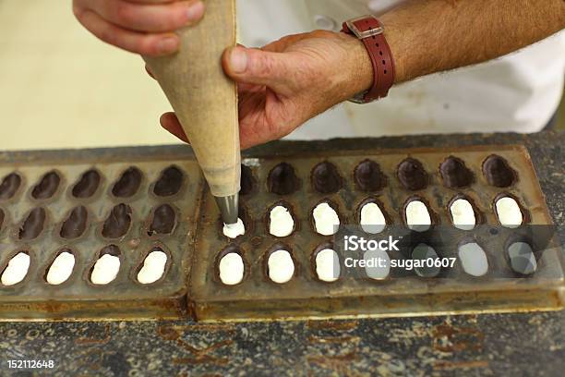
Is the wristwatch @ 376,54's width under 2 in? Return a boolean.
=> true
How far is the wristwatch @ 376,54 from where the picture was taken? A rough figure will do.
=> About 71 cm from the camera.
